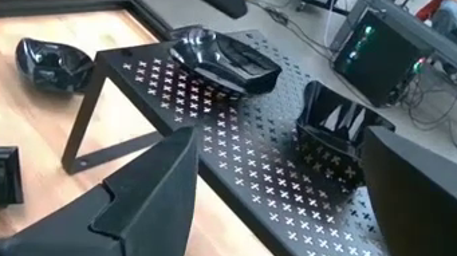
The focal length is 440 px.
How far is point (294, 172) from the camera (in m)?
0.321
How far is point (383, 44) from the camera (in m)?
2.869
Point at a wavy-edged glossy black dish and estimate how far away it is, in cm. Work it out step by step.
Position in the image: (215, 55)
Endpoints: (172, 38), (275, 85)
Size in pixels = sqrt((275 - 172)**2 + (85 - 38)**2) = 113 px
Actual size ~ 9.8 cm
Depth = focal length * actual size / size in pixels = 440 * 9.8 / 113 = 38.2 cm
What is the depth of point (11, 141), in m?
0.405
